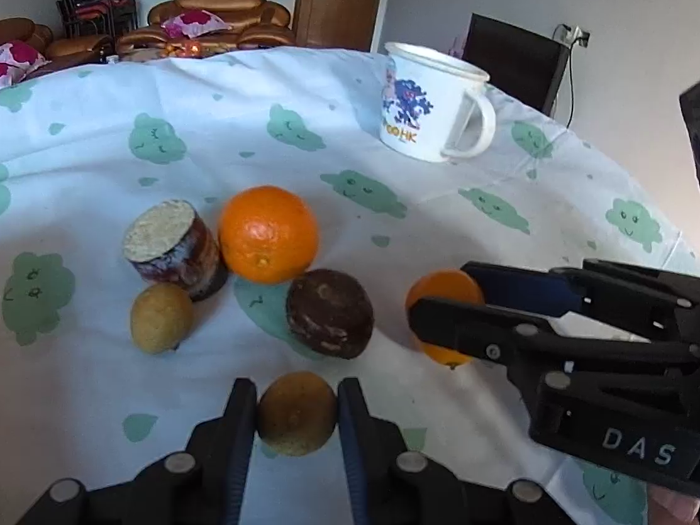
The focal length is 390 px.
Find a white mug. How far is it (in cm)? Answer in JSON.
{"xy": [434, 93], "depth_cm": 27.5}
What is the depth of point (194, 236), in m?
0.153
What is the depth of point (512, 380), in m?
0.101
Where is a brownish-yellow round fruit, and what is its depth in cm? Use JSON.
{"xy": [298, 412], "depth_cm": 10.8}
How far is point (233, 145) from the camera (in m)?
0.294
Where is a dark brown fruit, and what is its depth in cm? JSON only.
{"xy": [329, 312], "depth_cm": 14.9}
